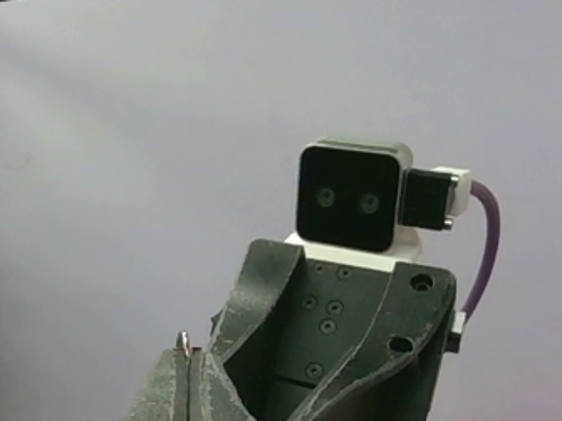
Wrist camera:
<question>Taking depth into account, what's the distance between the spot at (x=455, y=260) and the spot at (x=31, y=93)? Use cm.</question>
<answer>The distance is about 51.1 centimetres.</answer>
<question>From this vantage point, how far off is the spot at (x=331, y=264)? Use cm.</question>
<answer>Looks like 28.1 centimetres.</answer>
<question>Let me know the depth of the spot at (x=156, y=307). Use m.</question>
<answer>Around 0.780 metres.</answer>
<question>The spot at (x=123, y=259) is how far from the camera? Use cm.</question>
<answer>Roughly 78.8 centimetres from the viewpoint.</answer>
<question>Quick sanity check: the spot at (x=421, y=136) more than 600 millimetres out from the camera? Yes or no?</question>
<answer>yes</answer>
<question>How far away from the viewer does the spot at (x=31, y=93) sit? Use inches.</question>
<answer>32.3 inches or so.</answer>
